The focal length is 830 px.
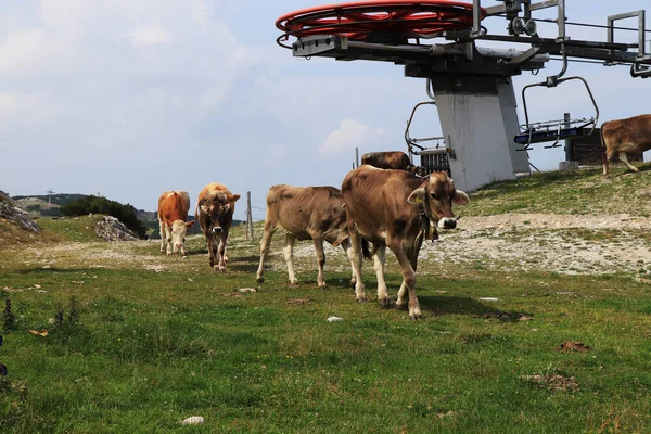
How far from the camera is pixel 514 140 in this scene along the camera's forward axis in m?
43.8

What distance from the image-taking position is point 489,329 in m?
13.2

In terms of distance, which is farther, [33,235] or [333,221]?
[33,235]

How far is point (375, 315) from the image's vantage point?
14.8 m

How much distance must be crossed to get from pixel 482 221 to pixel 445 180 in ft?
63.4

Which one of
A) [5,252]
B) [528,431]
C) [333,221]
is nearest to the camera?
[528,431]

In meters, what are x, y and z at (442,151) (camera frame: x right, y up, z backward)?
(6.42, 3.61, -45.41)

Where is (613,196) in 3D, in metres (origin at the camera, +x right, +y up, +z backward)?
(11.77, 0.82, -33.72)

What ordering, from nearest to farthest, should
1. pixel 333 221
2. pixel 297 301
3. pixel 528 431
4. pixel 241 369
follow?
pixel 528 431 → pixel 241 369 → pixel 297 301 → pixel 333 221

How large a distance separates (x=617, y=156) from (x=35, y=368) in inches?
1322

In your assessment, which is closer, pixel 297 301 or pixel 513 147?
pixel 297 301

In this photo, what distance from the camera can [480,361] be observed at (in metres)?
10.5

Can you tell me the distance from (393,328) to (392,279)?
8.21 metres

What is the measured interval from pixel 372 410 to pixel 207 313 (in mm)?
6746

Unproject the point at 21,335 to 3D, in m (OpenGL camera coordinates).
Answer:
(-4.10, -1.60, -11.12)

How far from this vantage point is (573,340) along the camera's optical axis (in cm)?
1227

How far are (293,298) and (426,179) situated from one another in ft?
13.7

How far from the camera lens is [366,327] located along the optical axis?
13078 mm

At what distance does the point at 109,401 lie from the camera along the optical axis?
830 cm

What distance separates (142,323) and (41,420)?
406 centimetres

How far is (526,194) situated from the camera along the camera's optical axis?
127 ft

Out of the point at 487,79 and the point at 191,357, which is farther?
the point at 487,79

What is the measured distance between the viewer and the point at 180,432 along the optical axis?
7.50 m
